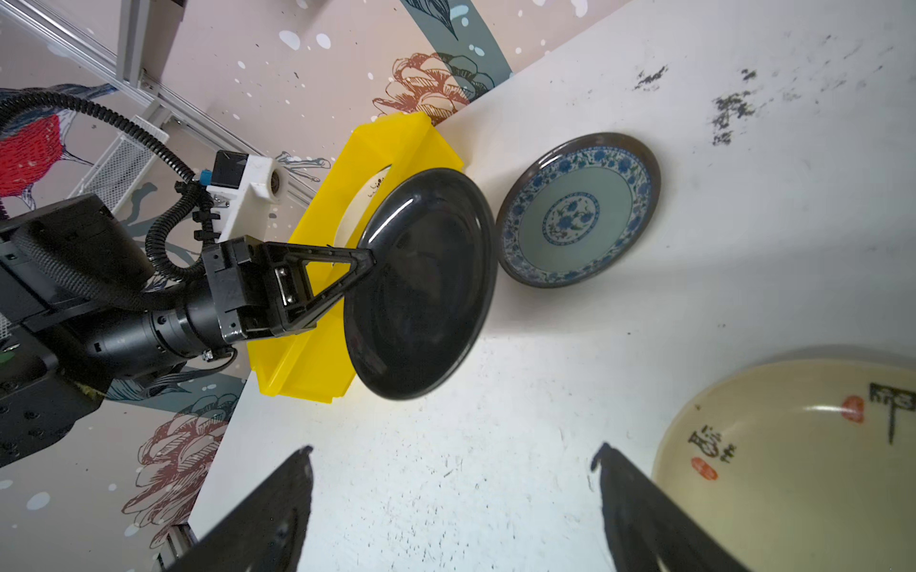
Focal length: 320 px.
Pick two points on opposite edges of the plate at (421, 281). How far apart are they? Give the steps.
Real span ≈ 14.8 cm
Opposite edges: (393, 399), (450, 169)
Span in the image = √((450 − 393)² + (399 − 169)²) = 237 px
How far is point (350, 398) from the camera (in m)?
0.416
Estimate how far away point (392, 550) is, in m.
0.284
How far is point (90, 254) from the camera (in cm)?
20.3
